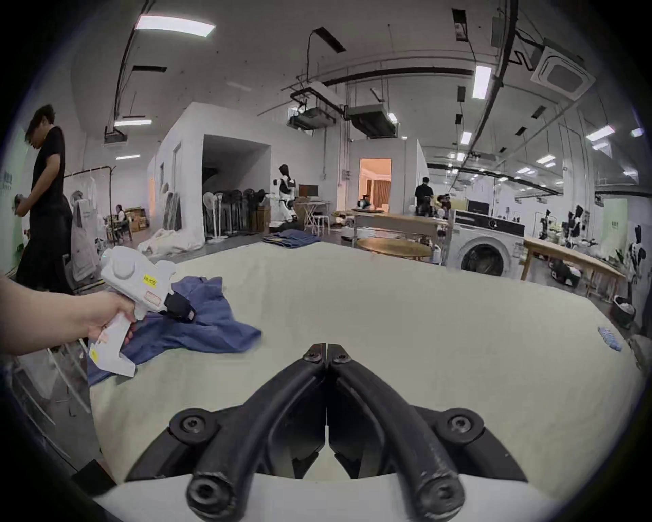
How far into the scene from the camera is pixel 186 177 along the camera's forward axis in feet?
9.765

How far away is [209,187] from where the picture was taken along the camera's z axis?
209.77 inches

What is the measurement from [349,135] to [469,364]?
7121 mm

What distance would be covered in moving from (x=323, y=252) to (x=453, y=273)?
60.4 cm

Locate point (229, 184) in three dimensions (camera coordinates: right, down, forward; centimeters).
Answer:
(-322.0, -256.1, 558.4)

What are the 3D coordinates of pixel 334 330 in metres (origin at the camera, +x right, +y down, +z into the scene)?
(0.017, 0.137, 0.367)

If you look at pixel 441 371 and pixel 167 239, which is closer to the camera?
pixel 441 371

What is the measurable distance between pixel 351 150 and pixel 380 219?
18.697 feet

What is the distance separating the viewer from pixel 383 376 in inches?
9.95

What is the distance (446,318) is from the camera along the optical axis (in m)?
0.396

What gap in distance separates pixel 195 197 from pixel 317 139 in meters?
4.473

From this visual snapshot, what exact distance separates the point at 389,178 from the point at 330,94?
11.527 feet

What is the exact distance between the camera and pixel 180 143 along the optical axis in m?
2.800

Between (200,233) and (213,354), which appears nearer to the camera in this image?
(213,354)

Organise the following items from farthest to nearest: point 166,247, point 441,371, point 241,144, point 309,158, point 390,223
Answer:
point 309,158 > point 241,144 > point 166,247 > point 390,223 > point 441,371

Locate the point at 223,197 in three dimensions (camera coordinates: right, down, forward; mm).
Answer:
(-2331, -1443, 3876)

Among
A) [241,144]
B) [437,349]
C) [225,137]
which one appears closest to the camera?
[437,349]

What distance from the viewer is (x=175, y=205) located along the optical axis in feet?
10.311

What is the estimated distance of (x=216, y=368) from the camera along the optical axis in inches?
9.60

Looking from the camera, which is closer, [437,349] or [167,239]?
[437,349]

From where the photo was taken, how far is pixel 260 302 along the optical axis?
1.481 ft

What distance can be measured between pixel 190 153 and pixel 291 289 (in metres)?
4.170

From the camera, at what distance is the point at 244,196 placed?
175.53 inches
